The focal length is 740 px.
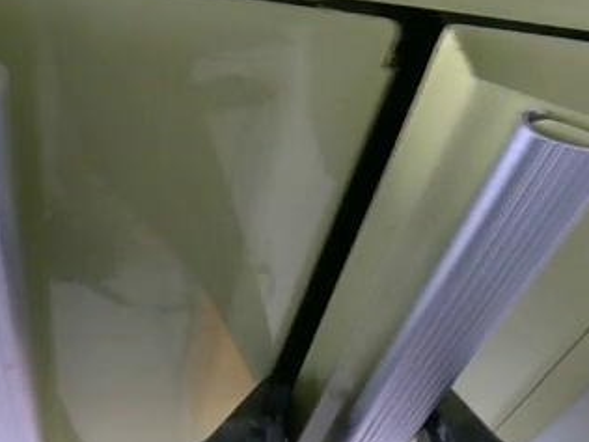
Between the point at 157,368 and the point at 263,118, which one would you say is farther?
the point at 157,368

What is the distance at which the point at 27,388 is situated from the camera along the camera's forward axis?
10.2 centimetres

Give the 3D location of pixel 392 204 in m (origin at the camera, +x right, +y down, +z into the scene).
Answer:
(0.013, -0.002, 0.098)

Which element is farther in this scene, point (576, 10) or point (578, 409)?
point (578, 409)

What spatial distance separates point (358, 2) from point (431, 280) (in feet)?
0.12

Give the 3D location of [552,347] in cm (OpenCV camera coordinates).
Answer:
(5.6, 2.7, 15.3)

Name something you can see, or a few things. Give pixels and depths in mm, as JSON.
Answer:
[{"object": "silver drawer handle", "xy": [472, 276], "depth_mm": 92}]

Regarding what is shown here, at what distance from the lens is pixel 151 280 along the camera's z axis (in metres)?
0.11

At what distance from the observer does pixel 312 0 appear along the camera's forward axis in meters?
0.08

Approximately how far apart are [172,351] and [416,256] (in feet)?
0.17

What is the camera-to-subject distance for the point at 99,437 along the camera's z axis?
0.476 ft

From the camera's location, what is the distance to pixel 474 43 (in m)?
0.09

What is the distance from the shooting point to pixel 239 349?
0.428ft

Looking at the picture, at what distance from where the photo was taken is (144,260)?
107 mm

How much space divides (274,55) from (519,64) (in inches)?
1.19

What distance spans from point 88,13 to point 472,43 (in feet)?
0.14

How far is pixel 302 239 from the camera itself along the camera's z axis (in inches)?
4.33

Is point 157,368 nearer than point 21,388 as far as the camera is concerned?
No
